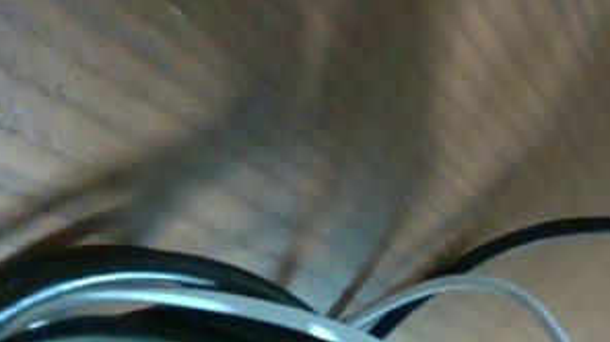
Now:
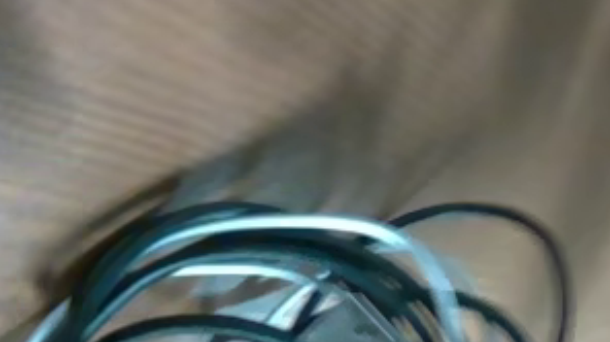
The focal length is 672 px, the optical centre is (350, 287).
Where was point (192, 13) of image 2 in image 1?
[477, 16]
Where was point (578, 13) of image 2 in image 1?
out of view
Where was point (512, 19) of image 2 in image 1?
out of view
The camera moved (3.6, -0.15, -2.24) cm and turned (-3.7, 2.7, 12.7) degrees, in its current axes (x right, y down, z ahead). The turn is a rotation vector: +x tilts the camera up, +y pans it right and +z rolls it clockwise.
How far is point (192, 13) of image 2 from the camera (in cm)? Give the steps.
Same point in image 1: (477, 16)
Lens distortion: small
Without the rotation = (477, 16) rotated by (3.7, -2.7, -12.7) degrees = (379, -52)
Parallax in x = 379 − 192 = 187 px
Pixels from centre = 379 − 350 = 29 px
Depth = (focal length × move right − pixels from centre × move ahead) / parallax = (672 × 3.6 − 29 × (-2.24)) / 187 = (2419.2 − (-64.96)) / 187 = 2484.16 / 187 = 13.3 cm
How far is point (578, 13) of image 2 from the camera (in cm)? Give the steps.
Same point in image 1: out of view, so can't triangulate
Estimated depth ≈ 24.2 cm
